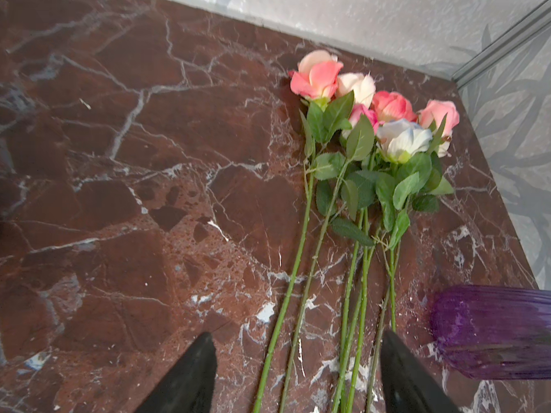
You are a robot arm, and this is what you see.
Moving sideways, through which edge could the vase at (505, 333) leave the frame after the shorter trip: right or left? right
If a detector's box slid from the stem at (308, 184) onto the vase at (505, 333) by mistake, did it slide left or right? right
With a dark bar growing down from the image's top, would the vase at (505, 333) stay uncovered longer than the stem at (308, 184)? yes
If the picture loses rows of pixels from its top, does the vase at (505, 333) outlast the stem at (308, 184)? yes
